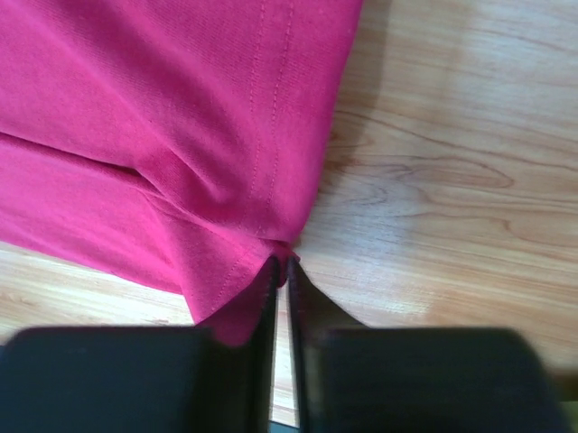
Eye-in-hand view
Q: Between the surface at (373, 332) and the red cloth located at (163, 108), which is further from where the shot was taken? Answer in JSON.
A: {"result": "red cloth located at (163, 108)"}
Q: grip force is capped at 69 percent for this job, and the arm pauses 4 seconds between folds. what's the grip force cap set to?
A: the grip force is capped at 69 percent.
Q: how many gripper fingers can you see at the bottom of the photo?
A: two fingers
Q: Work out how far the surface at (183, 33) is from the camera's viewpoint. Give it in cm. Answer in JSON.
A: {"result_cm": 9.3}
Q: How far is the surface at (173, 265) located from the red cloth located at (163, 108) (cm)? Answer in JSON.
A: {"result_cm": 8.3}
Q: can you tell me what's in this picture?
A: a dark gripper is at the edge of a bright pink piece of fabric lying on a light wood-grain surface.
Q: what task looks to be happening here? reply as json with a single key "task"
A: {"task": "handling or folding a pink piece of fabric"}
